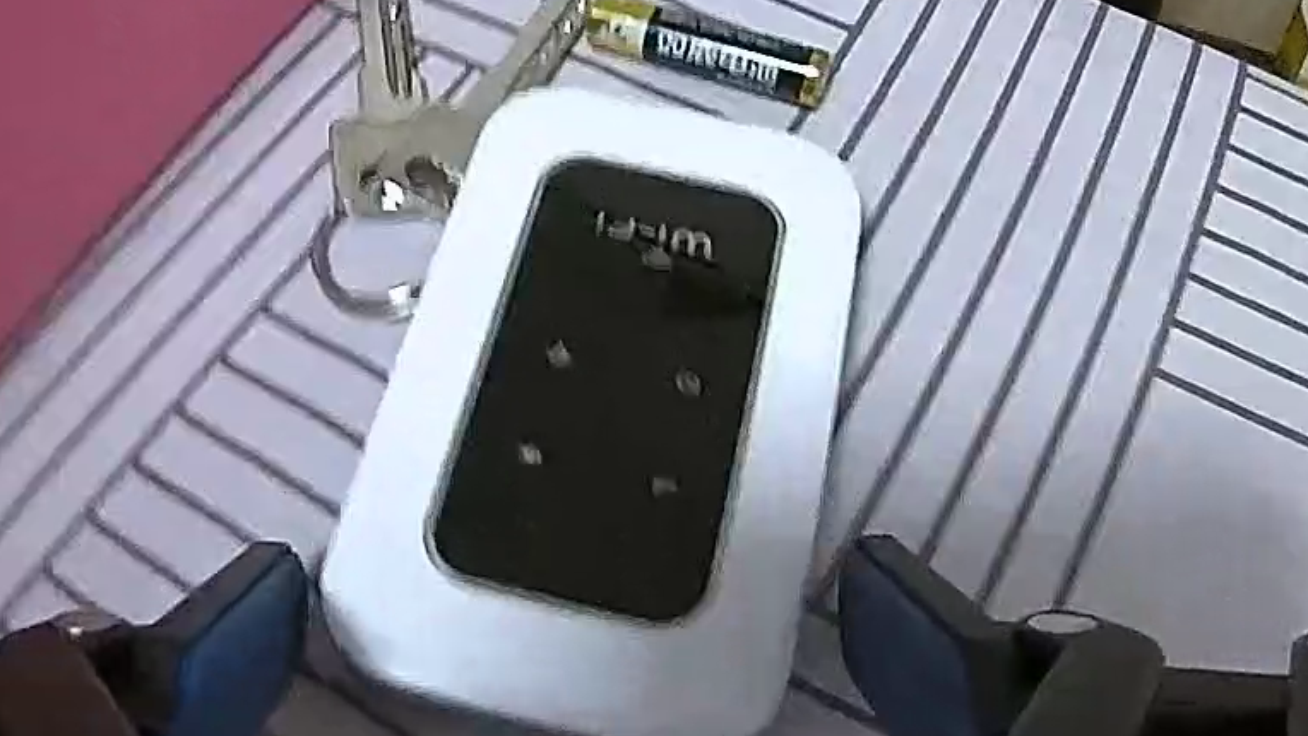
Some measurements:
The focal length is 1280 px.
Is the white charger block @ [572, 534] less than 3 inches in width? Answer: Yes
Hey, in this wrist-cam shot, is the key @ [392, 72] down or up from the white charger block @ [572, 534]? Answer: up
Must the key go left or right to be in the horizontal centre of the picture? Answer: right
